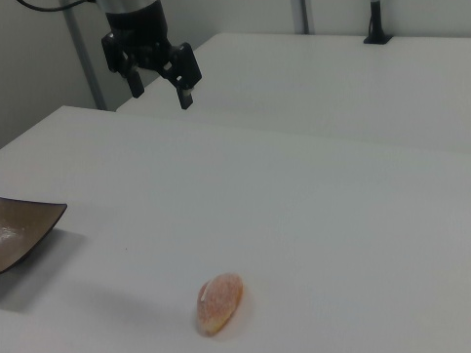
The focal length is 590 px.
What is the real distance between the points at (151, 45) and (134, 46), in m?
0.028
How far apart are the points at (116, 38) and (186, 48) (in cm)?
9.5
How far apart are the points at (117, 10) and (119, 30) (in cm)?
3.6
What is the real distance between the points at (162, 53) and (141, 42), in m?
0.034
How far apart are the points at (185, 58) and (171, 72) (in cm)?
3.8
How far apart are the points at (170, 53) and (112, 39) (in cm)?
10.1
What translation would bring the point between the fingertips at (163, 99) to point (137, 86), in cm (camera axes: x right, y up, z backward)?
-4.1, 2.2, -0.8
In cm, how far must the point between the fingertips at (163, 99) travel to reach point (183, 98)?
5.3
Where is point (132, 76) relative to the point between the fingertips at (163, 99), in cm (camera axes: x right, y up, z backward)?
-4.6, 3.5, 0.6
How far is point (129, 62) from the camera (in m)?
0.851
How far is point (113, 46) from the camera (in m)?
0.861
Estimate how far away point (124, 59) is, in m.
0.895
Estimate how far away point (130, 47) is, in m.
0.796
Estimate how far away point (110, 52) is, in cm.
86.3
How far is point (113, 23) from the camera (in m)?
0.781
